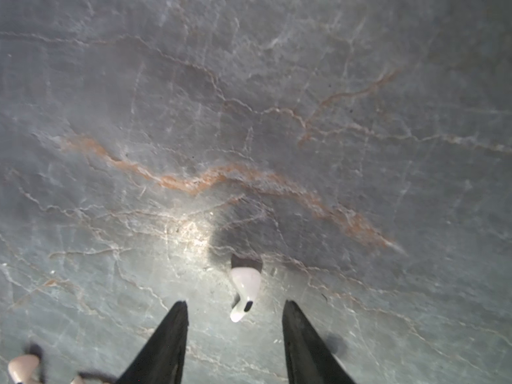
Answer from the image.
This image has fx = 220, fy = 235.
The white earbud at (x=245, y=275) is located 2cm from the end effector's fingertips.
